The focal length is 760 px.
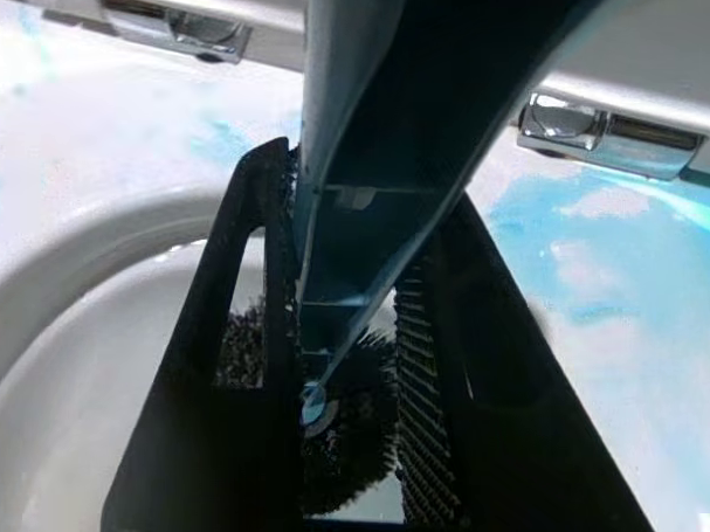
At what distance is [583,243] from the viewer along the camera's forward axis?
283mm

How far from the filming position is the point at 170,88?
313mm

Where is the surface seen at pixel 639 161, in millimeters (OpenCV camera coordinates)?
(102, -38, 281)

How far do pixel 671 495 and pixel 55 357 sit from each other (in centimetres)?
26.5

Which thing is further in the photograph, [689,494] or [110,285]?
[110,285]

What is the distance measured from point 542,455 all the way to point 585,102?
0.212 meters

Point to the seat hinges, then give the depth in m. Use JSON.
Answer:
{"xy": [190, 27], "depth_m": 0.308}

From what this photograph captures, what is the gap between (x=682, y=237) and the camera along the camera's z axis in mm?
281

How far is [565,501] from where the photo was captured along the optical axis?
76mm

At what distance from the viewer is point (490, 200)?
287 mm

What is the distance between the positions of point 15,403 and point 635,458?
26.9 centimetres

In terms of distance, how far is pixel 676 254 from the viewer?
0.280m

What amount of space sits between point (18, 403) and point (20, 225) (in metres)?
0.102

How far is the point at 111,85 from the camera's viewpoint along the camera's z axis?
31.4 centimetres

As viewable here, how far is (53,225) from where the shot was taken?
0.299 metres

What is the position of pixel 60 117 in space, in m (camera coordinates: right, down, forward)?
(-0.128, -0.064, 0.311)
